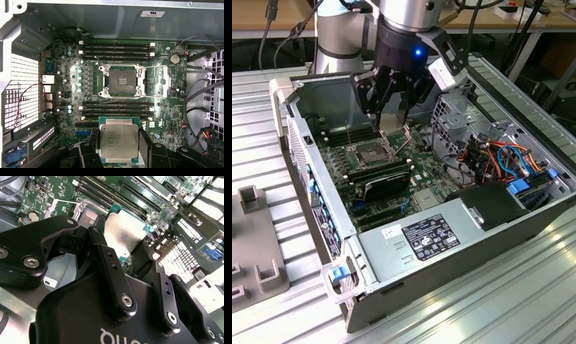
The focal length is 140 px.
[request] Which has more distance from the camera: the socket located at 122,82 or the cpu located at 118,143?
[reply] The socket
[request] What distance is the motherboard located at 167,105 from the camera at?
[reply] Approx. 30.9 centimeters
[request] Let me know the depth of the spot at 81,155.
[reply] Approx. 9.0 centimeters
[request] Report the depth value at the spot at 169,37.
[reply] Approx. 28.8 centimeters
